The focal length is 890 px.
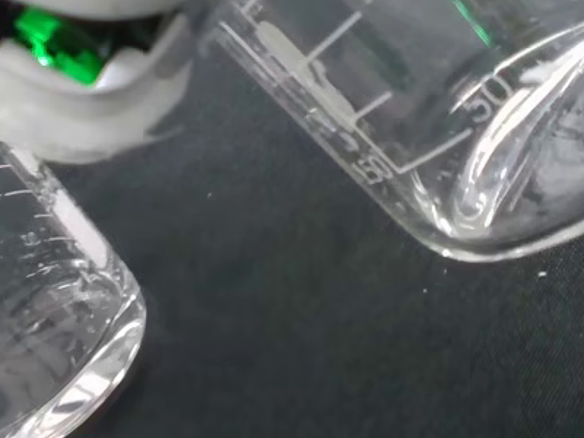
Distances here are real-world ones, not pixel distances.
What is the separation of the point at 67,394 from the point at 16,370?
0.043ft

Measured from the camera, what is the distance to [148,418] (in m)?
0.196

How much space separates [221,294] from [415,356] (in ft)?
0.201

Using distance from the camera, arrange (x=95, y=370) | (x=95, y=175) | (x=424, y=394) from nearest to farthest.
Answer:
1. (x=424, y=394)
2. (x=95, y=370)
3. (x=95, y=175)

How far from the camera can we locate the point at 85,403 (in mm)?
204

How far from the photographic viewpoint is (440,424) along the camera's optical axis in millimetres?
161

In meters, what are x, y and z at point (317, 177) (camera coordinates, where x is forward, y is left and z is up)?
(0.242, -0.007, 0.011)

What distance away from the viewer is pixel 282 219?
23.4 centimetres

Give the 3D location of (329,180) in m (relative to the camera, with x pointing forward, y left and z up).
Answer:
(0.238, -0.010, 0.010)

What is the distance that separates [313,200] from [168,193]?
0.058 metres

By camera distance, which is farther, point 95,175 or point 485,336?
point 95,175

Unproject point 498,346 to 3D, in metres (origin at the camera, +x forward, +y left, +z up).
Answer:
(0.169, -0.039, -0.024)

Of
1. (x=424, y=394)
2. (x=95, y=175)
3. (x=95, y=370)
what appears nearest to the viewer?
(x=424, y=394)

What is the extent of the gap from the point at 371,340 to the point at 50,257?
0.075 meters

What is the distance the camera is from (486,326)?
175mm

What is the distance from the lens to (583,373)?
0.515ft

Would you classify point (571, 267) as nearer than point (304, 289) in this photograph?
Yes

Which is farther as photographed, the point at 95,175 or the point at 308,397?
the point at 95,175

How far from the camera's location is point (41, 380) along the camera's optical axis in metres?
0.200

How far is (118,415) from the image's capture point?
0.202 metres

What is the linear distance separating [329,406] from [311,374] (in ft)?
0.035

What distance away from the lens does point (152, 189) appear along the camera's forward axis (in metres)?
0.279
